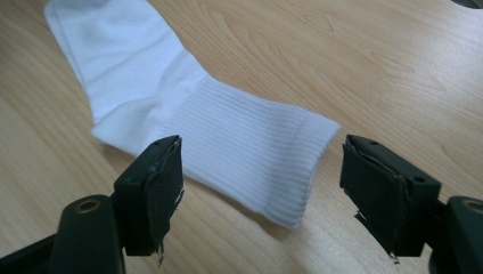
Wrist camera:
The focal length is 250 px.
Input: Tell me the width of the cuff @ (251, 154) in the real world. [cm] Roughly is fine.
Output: approx. 7 cm
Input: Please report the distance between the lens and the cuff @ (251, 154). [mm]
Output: approx. 156 mm
